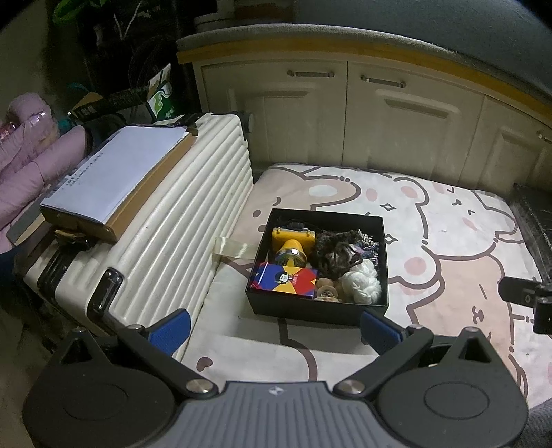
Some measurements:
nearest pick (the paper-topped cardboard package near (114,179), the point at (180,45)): The paper-topped cardboard package near (114,179).
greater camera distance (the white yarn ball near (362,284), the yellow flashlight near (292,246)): The yellow flashlight.
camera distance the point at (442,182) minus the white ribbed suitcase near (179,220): 0.255 meters.
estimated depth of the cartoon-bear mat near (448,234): 0.469 meters.
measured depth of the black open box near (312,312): 0.361 meters.
